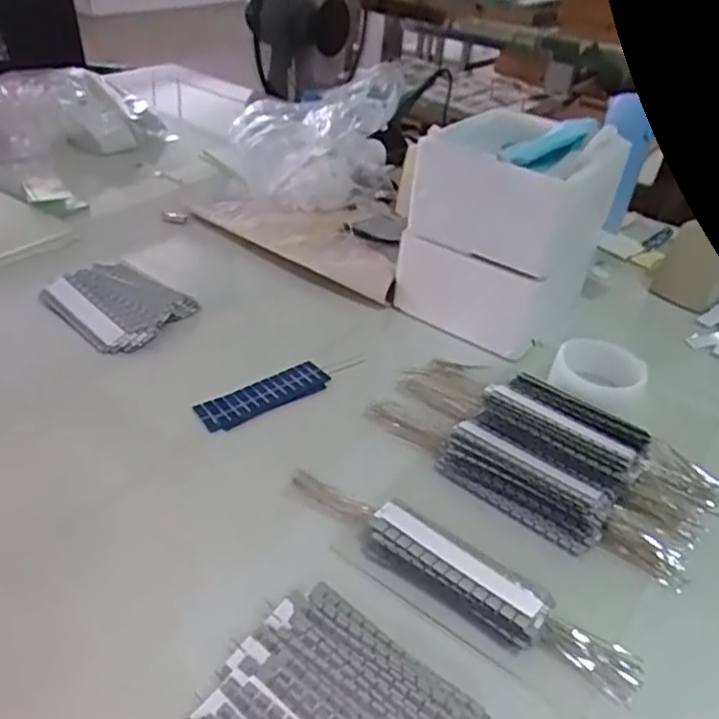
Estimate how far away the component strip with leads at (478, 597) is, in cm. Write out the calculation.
Edge pixels: (295, 473), (639, 689)
Actual span: about 29.4 cm
Span in pixels = sqrt((639 - 295)^2 + (689 - 473)^2) = 406 px
Focal length: about 660 px
Depth = focal length * actual span / span in pixels = 660 * 29.4 / 406 = 47.8 cm
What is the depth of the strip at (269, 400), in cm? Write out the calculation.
Edge pixels: (202, 421), (325, 373)
Actual span: about 12.6 cm
Span in pixels = sqrt((325 - 202)^2 + (421 - 373)^2) = 132 px
Depth = focal length * actual span / span in pixels = 660 * 12.6 / 132 = 63.0 cm
